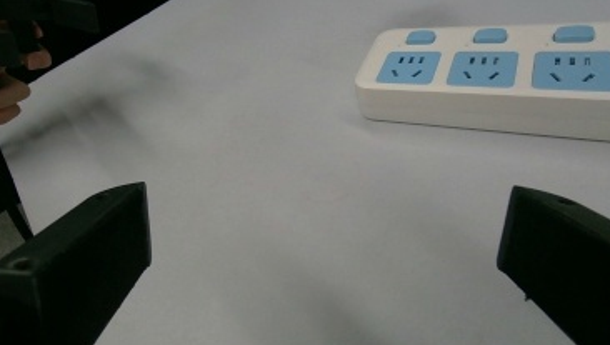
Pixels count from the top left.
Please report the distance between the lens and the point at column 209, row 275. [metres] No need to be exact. 0.21
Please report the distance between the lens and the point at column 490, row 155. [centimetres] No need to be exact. 21
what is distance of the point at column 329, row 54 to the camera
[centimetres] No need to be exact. 32
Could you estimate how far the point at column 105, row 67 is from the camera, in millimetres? 446
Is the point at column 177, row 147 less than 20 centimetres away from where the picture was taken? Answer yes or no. No
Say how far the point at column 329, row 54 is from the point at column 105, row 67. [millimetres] 304
